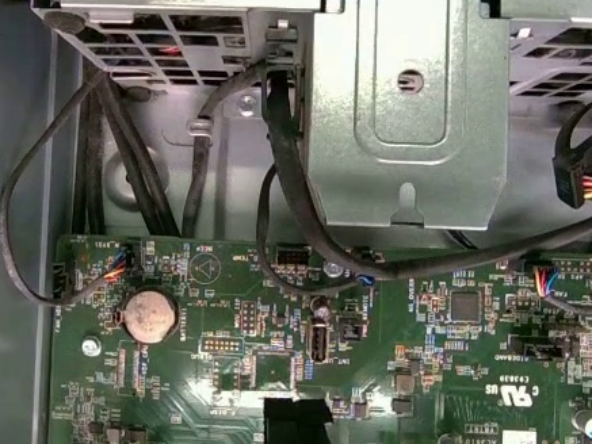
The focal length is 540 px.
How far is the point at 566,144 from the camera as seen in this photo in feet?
0.66

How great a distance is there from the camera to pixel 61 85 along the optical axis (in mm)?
202

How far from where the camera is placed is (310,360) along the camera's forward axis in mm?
214

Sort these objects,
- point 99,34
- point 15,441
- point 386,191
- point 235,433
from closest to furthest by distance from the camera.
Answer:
point 386,191 < point 99,34 < point 15,441 < point 235,433

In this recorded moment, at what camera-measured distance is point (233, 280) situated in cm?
21.2

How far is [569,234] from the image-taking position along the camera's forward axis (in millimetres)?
202

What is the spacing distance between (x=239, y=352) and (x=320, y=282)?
0.139 ft

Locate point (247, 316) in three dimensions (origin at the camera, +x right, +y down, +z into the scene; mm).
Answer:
(-19, 37, 212)

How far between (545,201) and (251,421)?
151mm

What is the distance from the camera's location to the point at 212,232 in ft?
0.74

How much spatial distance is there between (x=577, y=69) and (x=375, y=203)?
10.0cm

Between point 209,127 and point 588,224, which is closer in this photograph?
point 588,224

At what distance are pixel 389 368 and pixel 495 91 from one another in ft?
0.40

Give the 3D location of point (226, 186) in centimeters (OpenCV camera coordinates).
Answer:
(-2.9, -1.5, 22.5)

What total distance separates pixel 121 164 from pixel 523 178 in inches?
6.70

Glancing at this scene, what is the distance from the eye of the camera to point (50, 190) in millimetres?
203

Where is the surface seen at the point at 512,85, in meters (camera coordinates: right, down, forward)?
(0.081, -0.052, 0.205)

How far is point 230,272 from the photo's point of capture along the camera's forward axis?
0.695 ft

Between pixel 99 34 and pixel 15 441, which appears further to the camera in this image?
pixel 15 441

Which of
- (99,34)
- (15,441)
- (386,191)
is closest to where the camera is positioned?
(386,191)

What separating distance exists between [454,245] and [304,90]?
11.6 cm

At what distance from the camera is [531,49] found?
0.522 ft

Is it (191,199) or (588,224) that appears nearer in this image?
(588,224)
